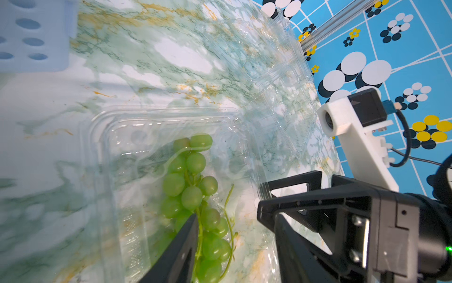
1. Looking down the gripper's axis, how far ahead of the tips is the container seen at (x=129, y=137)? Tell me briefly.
About 2.9 inches.
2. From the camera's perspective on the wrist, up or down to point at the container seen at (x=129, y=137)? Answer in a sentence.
It has to go up to point at the container seen at (x=129, y=137).
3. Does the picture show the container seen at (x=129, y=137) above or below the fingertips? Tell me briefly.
In the picture, the container seen at (x=129, y=137) is above the fingertips.
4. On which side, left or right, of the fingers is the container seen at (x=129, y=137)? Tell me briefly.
Looks like left.
